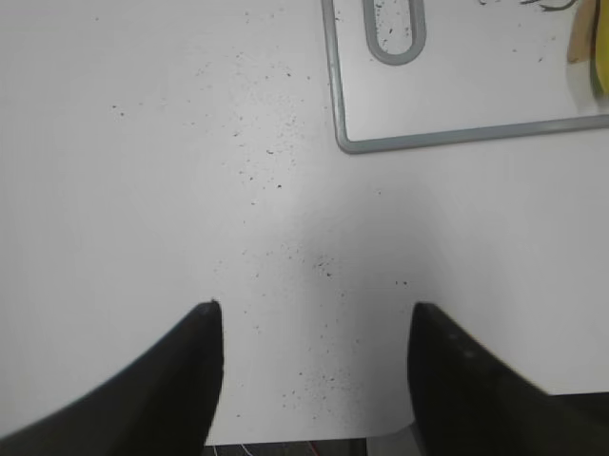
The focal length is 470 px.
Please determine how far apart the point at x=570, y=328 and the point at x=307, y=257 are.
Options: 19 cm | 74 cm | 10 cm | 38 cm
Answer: 19 cm
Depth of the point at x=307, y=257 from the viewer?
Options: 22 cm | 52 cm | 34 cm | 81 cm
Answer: 34 cm
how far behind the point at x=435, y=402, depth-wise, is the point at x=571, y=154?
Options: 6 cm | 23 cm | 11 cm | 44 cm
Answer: 23 cm
